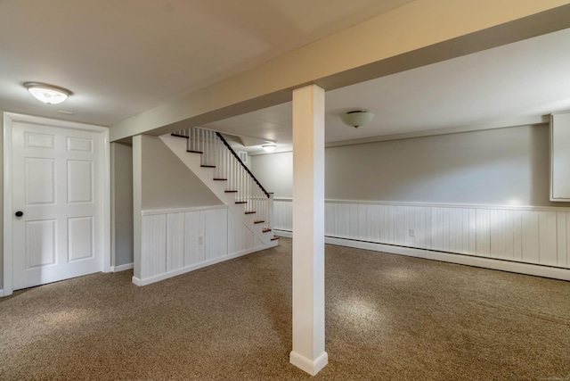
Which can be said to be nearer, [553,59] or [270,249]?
[553,59]

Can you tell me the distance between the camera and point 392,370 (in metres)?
1.79

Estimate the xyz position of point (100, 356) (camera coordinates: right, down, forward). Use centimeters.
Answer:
(-141, 126, 196)

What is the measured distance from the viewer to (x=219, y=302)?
287 cm

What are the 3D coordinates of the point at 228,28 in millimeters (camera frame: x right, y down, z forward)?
(-343, -978, 1557)

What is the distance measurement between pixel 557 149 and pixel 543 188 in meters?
0.59

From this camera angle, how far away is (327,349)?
203 centimetres

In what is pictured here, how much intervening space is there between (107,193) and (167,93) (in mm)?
2203

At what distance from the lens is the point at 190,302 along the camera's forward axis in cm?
285

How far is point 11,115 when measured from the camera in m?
3.10

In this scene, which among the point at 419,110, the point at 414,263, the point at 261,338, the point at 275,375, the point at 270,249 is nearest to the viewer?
the point at 275,375

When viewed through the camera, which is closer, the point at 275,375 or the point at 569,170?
the point at 275,375

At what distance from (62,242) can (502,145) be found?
6.57 m

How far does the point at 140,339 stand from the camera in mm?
2170

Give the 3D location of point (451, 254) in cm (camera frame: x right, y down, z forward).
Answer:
(278, 107, 427)

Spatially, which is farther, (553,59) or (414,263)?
(414,263)

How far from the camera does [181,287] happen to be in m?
3.28

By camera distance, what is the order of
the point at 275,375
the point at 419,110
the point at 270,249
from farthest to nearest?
the point at 270,249
the point at 419,110
the point at 275,375

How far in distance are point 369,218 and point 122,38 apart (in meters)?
4.77

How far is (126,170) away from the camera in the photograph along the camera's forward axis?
401 cm

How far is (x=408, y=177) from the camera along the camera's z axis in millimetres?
4773

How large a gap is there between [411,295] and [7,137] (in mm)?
5174

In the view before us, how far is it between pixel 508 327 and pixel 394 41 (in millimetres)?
2677
